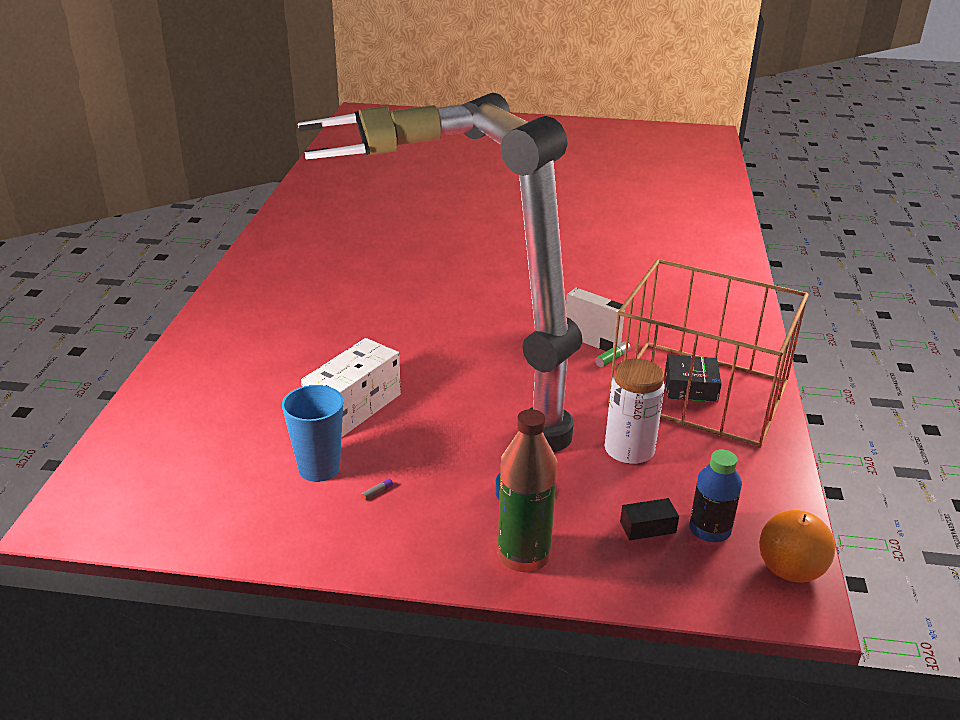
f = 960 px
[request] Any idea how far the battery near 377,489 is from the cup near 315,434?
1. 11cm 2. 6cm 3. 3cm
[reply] 1
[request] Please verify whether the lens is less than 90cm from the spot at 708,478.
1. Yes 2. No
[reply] 2
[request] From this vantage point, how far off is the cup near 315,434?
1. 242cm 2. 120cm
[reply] 2
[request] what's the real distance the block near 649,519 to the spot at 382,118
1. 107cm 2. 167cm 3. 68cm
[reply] 3
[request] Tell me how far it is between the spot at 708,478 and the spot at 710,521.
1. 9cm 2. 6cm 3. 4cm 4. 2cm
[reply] 2
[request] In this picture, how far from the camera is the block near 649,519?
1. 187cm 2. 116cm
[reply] 2
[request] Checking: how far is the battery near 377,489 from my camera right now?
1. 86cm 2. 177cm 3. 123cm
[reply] 3
